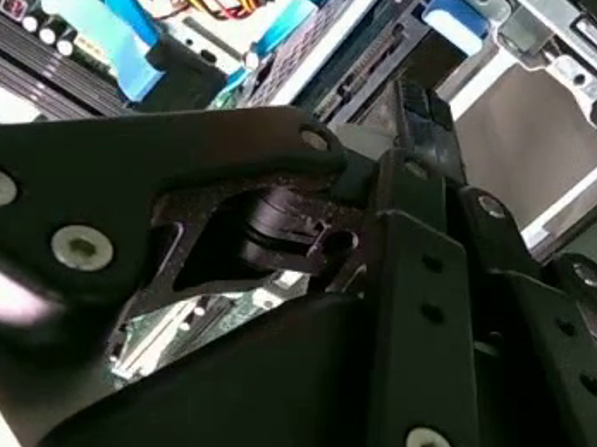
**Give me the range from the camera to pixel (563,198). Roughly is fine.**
The camera is 19 cm from pixel (563,198).

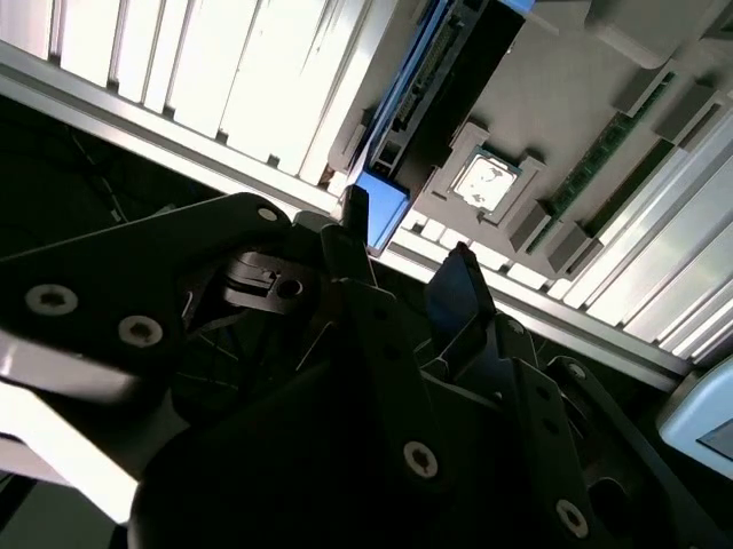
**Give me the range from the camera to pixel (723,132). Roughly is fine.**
The camera is 30 cm from pixel (723,132).

